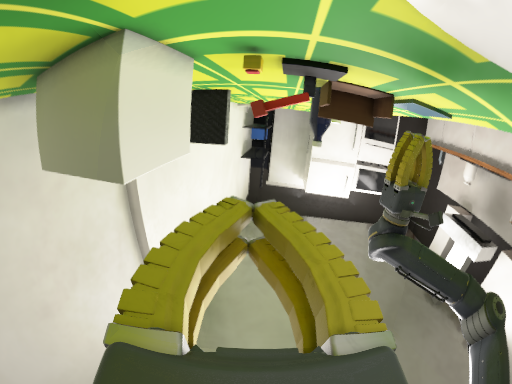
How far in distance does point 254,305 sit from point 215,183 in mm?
1344

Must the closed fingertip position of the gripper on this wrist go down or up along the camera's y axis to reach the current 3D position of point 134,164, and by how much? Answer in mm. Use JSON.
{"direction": "up", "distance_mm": 59}

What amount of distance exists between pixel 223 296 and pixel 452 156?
4.164 metres

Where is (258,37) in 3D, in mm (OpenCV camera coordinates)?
(3, -189, 198)

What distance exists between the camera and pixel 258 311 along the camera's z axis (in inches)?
73.22

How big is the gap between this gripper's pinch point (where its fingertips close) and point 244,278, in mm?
2395

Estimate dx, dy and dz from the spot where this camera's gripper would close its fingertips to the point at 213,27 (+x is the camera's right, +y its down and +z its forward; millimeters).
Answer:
(-43, -207, 23)

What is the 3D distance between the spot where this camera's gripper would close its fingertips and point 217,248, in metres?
0.049

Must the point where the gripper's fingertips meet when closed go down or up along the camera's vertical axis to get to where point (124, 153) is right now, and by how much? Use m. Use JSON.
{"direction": "up", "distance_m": 0.069}

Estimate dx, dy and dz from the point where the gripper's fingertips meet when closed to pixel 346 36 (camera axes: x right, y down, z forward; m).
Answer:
(0.099, -0.189, 0.009)

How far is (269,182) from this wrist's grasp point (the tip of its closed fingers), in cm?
360.2

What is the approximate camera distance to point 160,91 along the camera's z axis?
0.762 ft

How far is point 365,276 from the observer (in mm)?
2350

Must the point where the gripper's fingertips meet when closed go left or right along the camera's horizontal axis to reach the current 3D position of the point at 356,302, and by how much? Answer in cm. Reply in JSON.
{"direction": "right", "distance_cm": 4.3}

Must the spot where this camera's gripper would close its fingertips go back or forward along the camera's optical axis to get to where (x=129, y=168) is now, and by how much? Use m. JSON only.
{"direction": "forward", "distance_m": 0.060}

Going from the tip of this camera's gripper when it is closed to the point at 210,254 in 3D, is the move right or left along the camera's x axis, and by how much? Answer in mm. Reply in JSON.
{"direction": "left", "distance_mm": 17}

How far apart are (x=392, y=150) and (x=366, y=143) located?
0.512 m

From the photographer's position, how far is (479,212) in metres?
1.602

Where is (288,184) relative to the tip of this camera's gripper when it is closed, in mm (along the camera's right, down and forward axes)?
(602, -163, 3544)

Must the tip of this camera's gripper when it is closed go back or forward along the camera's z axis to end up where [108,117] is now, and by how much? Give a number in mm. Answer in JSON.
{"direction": "forward", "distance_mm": 27}
